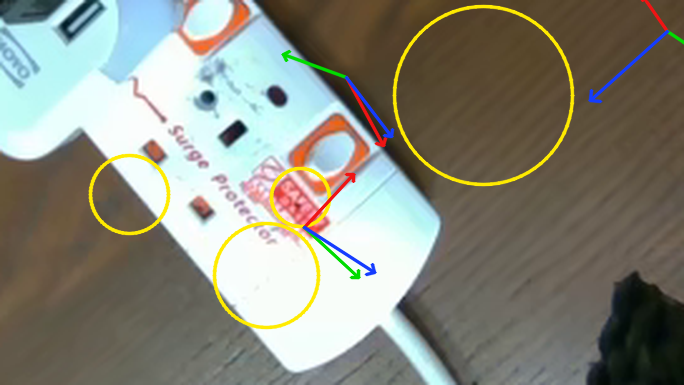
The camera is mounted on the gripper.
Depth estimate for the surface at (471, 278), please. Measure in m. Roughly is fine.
About 0.28 m.
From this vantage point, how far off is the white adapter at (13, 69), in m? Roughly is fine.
About 0.21 m.
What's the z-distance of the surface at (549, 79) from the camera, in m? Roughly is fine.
About 0.27 m.
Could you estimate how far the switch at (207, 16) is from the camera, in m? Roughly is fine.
About 0.24 m.
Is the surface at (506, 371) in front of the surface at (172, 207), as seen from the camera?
No.
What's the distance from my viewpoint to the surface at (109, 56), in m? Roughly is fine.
About 0.21 m.
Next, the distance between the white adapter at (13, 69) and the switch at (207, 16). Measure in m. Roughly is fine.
About 0.06 m.
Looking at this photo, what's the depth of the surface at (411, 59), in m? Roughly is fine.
About 0.27 m.
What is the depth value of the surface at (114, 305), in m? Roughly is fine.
About 0.28 m.
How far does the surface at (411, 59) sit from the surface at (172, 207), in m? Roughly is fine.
About 0.09 m.
